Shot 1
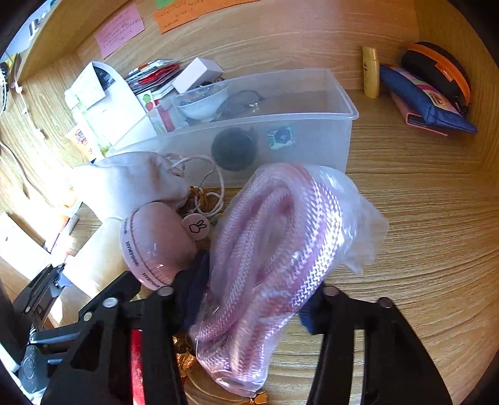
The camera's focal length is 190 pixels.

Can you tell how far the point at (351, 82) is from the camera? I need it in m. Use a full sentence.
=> From the viewpoint of this photo, the point at (351, 82) is 0.280 metres away.
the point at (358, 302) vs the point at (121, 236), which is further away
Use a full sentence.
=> Between the point at (121, 236) and the point at (358, 302), the one that lies farther from the camera is the point at (121, 236).
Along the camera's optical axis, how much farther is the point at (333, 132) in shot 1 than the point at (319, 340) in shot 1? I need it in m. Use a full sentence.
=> Seen from the camera, the point at (333, 132) in shot 1 lies further off than the point at (319, 340) in shot 1 by about 0.025 metres.
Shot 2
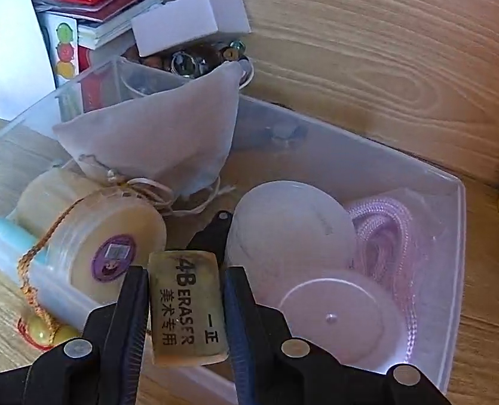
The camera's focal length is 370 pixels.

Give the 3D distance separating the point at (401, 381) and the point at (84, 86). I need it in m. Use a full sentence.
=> Going straight from the point at (401, 381) to the point at (84, 86) covers 0.243 metres.
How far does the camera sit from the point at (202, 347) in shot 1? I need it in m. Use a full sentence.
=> The distance between the lens and the point at (202, 347) in shot 1 is 0.075 metres.
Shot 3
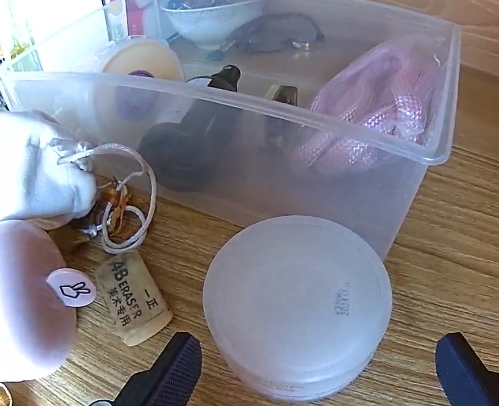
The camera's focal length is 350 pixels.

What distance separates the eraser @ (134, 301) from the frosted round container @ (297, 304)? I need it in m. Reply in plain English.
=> Straight-line distance, the eraser @ (134, 301) to the frosted round container @ (297, 304): 0.069 metres.
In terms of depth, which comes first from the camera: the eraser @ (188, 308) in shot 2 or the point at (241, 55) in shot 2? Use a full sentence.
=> Between the eraser @ (188, 308) in shot 2 and the point at (241, 55) in shot 2, the one that comes first in depth is the eraser @ (188, 308) in shot 2.
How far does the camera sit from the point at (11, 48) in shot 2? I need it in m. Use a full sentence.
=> In camera coordinates, the point at (11, 48) in shot 2 has a depth of 0.232 metres.
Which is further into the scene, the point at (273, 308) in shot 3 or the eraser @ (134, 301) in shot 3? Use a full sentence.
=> From the camera's viewpoint, the farther of the point at (273, 308) in shot 3 and the eraser @ (134, 301) in shot 3 is the eraser @ (134, 301) in shot 3.
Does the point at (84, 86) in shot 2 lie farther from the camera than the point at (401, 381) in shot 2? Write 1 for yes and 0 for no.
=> 1
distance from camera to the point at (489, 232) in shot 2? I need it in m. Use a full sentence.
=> From where the picture was taken, the point at (489, 232) in shot 2 is about 0.270 metres away.
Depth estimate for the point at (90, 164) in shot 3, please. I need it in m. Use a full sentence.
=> The camera's distance to the point at (90, 164) in shot 3 comes out to 0.148 metres.
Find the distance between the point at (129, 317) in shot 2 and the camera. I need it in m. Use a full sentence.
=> The point at (129, 317) in shot 2 sits 0.088 metres from the camera.
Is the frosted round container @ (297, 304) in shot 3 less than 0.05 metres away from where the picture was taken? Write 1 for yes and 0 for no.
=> 0
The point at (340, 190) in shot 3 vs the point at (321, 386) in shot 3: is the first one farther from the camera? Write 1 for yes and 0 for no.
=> 1
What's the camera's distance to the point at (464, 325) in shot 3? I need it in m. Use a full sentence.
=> Along the camera's viewing axis, the point at (464, 325) in shot 3 is 0.120 metres out.
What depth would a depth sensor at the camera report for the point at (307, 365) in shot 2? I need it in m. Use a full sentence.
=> From the lens, the point at (307, 365) in shot 2 is about 0.074 metres away.
